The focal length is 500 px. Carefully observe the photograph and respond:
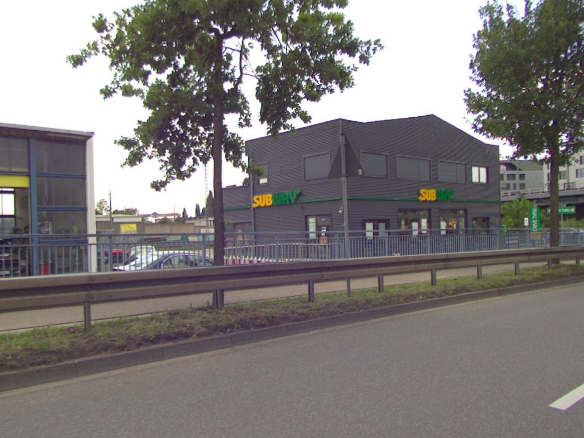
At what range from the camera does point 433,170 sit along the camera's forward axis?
3160 centimetres

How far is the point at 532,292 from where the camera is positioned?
1163cm

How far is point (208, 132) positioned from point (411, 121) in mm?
23899

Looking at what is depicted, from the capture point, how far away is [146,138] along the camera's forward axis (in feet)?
25.9

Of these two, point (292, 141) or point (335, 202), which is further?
point (292, 141)

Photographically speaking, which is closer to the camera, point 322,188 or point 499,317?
point 499,317

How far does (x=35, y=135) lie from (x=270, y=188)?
46.1ft

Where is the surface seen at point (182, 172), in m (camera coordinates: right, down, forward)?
(-1.70, -0.70, 7.56)

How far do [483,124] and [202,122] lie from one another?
448 inches

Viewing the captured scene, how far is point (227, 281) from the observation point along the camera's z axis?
6.68m

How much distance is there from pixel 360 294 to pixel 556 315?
10.4 ft

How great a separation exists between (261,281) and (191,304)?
1833 millimetres

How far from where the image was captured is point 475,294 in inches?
417

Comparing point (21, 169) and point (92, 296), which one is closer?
point (92, 296)

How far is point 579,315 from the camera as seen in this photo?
892cm

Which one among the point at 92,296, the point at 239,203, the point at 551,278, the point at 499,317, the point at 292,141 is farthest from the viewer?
the point at 239,203

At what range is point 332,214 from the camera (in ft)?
86.1

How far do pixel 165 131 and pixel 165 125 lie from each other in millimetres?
93

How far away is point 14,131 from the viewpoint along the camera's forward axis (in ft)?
59.8

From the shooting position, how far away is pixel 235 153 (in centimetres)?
886

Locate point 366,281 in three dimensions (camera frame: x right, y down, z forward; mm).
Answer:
(1787, 1490, 12533)

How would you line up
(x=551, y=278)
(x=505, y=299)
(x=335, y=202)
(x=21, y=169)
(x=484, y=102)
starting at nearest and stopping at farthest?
(x=505, y=299) → (x=551, y=278) → (x=484, y=102) → (x=21, y=169) → (x=335, y=202)

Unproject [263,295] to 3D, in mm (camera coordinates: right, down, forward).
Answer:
(-575, 1437, 9670)
